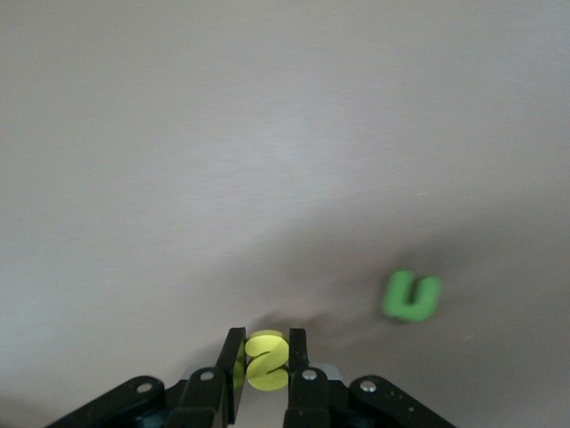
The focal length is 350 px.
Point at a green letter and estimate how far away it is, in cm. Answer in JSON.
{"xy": [412, 312], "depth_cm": 17.3}
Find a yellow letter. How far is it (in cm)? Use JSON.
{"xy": [265, 361], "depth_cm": 14.3}
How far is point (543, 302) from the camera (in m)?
0.174
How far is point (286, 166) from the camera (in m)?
0.184
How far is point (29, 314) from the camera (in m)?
0.199
